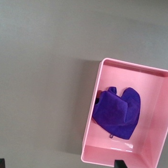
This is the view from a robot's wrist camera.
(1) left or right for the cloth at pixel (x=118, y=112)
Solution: Right
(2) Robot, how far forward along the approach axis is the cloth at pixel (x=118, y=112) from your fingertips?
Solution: 40.7 centimeters
